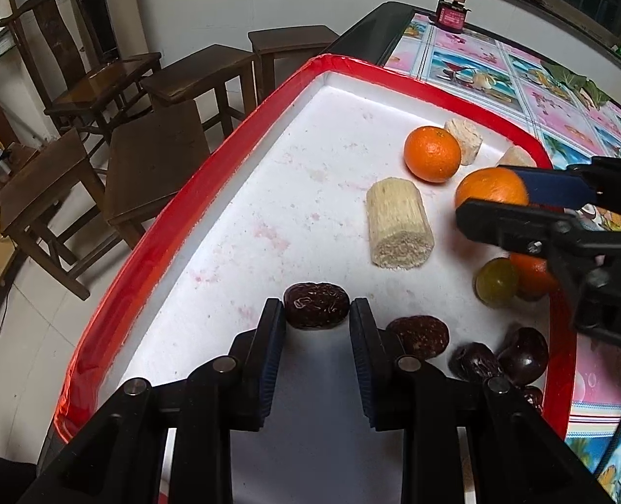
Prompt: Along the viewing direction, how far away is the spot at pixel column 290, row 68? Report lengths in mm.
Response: 1100 mm.

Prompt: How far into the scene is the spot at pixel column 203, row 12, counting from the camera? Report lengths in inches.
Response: 44.9 in.

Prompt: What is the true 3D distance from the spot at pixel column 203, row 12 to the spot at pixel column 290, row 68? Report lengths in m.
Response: 0.684 m.

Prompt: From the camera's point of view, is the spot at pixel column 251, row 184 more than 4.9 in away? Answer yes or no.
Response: Yes.

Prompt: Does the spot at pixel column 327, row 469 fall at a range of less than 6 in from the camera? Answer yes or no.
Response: Yes.

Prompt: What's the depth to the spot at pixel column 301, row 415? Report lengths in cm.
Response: 11.3 cm.

